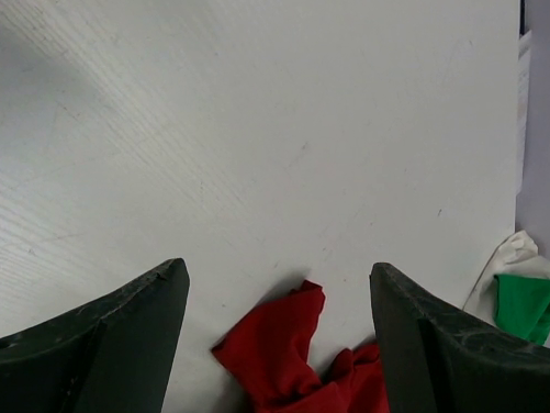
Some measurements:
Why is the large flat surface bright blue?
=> The large flat surface isn't bright blue; it's whitish grey.
Who is nearer to the camera, the spot at pixel (506, 129) or the spot at (301, 393)?
=> the spot at (301, 393)
What's the distance to the spot at pixel (306, 367) from the camera position (inches)?
=> 14.3 inches
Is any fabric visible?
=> Yes, there is.
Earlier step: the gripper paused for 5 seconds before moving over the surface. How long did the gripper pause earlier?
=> 5 seconds
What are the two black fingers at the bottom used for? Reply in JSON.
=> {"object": "gripper fingers", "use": "grasping and holding objects"}
